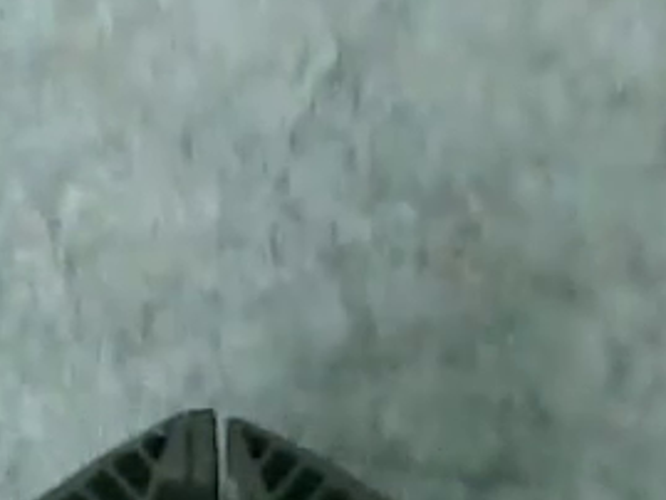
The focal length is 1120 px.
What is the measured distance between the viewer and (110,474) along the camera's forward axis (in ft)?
0.390

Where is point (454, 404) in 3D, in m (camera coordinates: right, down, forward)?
(0.021, 0.026, 0.191)

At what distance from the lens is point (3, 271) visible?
0.192m

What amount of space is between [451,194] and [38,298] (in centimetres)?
7.7

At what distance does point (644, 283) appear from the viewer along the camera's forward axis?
204 millimetres

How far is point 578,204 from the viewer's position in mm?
209

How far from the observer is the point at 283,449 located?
126 mm

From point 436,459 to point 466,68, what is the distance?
78mm

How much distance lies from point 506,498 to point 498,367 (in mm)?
23

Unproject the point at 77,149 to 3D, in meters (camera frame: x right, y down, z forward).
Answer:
(-0.047, -0.018, 0.203)

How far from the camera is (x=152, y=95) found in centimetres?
21.0

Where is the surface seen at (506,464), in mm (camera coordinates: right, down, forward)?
(29, 36, 188)

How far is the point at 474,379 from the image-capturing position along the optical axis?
19.3 cm

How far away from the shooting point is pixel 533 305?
0.200m

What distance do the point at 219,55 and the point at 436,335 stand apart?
0.069 m

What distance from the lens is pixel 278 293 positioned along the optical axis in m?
0.196
